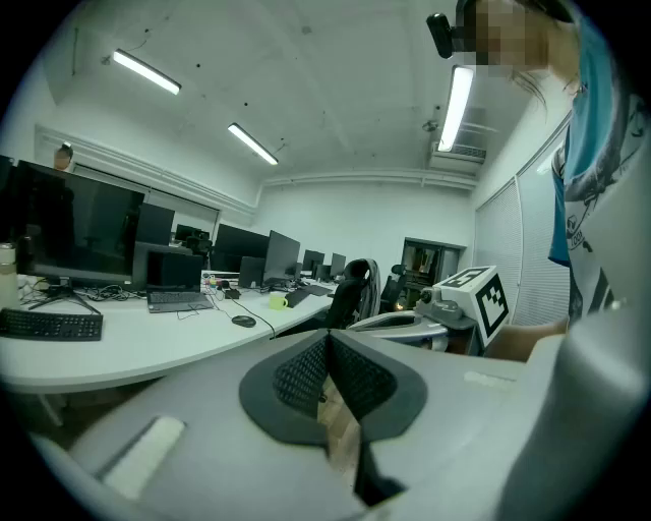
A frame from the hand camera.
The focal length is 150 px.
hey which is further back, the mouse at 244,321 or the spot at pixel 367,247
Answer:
The spot at pixel 367,247
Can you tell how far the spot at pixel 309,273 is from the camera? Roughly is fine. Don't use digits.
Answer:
Two hundred thirty-two centimetres
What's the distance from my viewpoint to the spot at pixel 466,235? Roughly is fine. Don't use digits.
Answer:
Two hundred eighteen centimetres
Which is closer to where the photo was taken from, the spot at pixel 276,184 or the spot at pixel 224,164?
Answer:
The spot at pixel 224,164
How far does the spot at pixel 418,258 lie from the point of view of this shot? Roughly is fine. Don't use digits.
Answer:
Two hundred seventy centimetres
